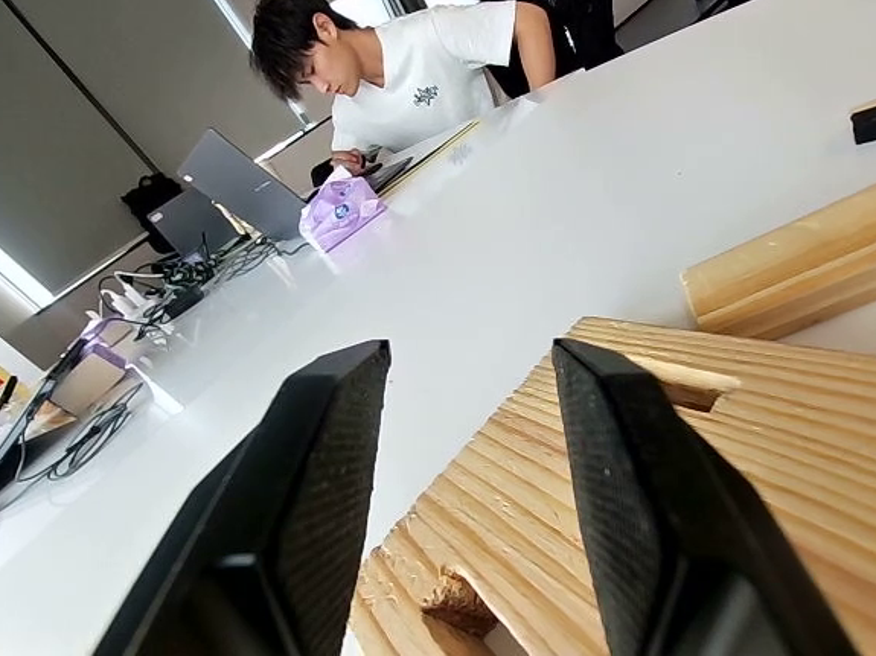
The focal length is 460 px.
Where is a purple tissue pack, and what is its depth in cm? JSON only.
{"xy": [345, 206], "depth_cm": 68.1}
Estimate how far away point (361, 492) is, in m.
0.08
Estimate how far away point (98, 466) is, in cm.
45.4
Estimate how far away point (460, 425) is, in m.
0.21
